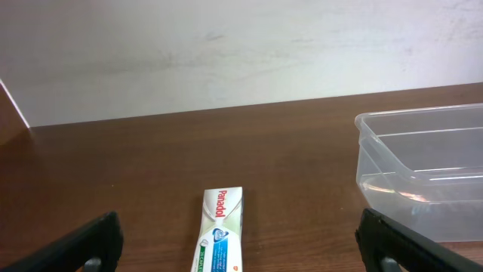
### how far is the container near (453, 204) off the gripper centerline, left or right?
19.6 centimetres to the right.

### Please give the horizontal and the vertical move that line up the jaws with the box near (219, 231).
Move 2.3 centimetres to the left and 13.2 centimetres down to align with the box near (219, 231).

### So how far away from us is the container near (453, 204) in this picture?
22.5 centimetres or so.

### How far ahead of your fingertips is the box near (219, 231), counting only the way the gripper faces?
Around 11.8 centimetres forward.

